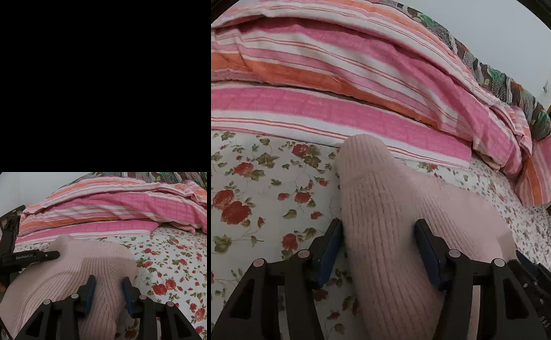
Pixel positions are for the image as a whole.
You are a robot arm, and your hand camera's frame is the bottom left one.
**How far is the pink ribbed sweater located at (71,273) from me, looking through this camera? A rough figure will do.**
Roughly 6 inches.

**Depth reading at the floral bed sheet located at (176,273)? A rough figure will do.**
Looks like 5 inches.

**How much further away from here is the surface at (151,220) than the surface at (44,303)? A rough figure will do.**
Looks like 9 inches.

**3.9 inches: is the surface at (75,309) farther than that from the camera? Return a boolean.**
False

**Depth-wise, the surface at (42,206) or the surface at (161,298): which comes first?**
the surface at (161,298)

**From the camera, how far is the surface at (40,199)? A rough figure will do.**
Somewhere near 24 inches.

